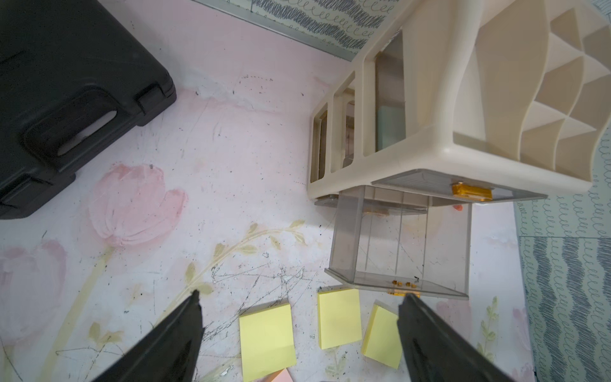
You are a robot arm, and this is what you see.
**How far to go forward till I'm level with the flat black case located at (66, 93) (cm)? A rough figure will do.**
roughly 19 cm

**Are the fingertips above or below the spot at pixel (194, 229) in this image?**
below

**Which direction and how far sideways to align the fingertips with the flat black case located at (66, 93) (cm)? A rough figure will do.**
left 26 cm

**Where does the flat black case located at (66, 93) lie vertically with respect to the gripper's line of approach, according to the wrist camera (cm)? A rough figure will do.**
up 7 cm

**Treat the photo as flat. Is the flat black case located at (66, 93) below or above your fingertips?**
above

